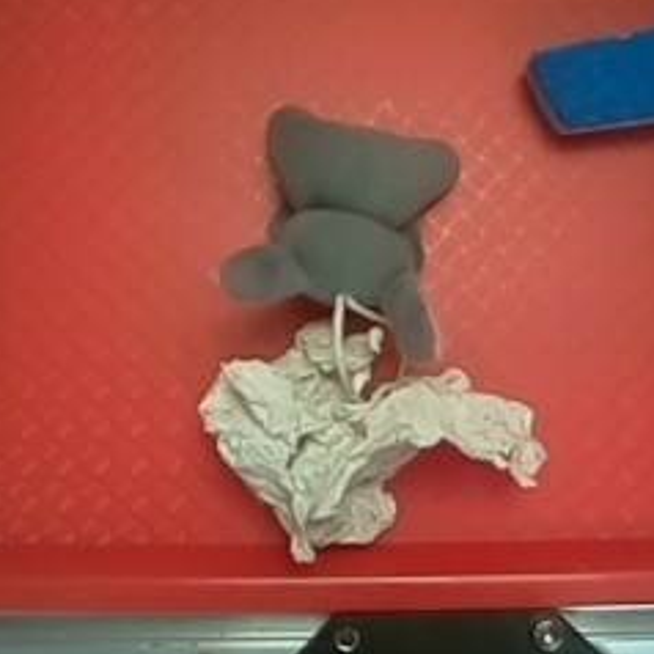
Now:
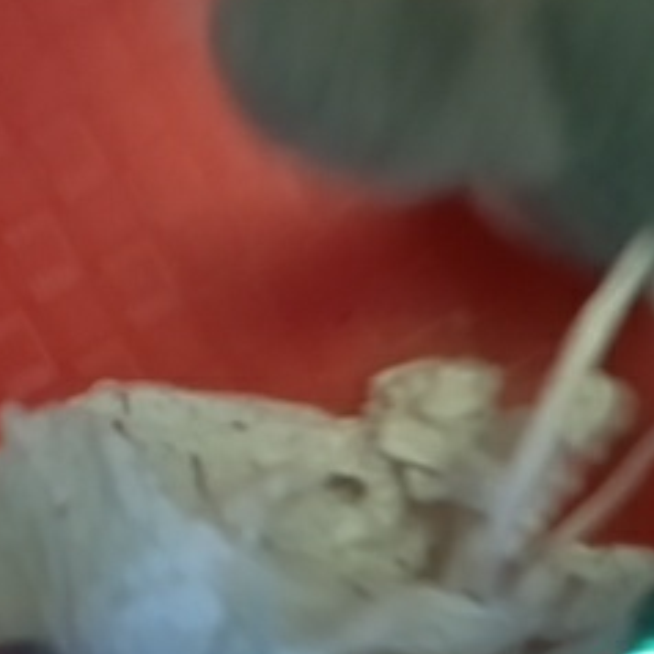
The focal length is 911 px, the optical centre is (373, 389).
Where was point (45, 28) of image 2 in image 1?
[145, 280]
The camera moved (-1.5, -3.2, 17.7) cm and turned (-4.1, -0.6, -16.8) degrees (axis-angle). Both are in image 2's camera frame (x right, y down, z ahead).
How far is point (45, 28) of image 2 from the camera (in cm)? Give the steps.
Match in image 1: (145, 280)
Lens distortion: too large to triangulate
Estimated depth ~ 9.8 cm
